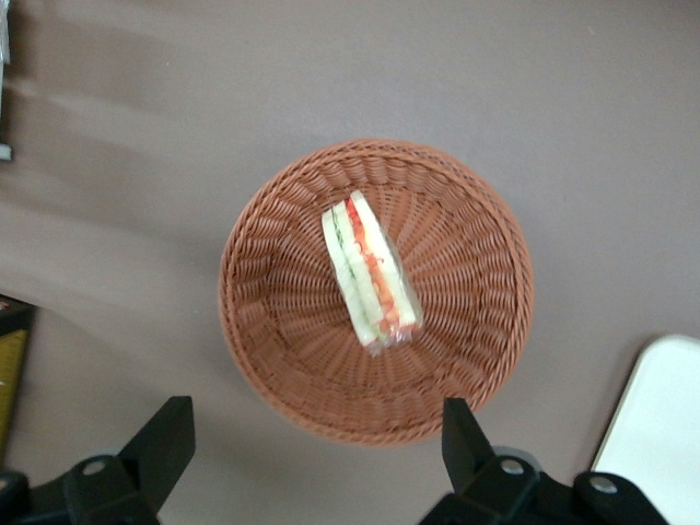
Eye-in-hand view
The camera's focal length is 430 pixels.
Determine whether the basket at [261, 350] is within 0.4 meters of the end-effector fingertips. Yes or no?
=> yes
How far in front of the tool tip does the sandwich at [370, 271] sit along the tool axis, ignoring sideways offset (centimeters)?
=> 18.8 centimeters ahead.
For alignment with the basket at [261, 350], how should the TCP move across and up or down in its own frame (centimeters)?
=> It's 7.8 centimeters to the left and 7.4 centimeters down in the gripper's frame.
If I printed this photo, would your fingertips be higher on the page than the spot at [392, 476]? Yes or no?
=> Yes.
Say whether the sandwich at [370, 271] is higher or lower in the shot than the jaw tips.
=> The sandwich at [370, 271] is higher in the shot.
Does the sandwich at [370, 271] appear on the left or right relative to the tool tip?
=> For the sandwich at [370, 271], it's right.
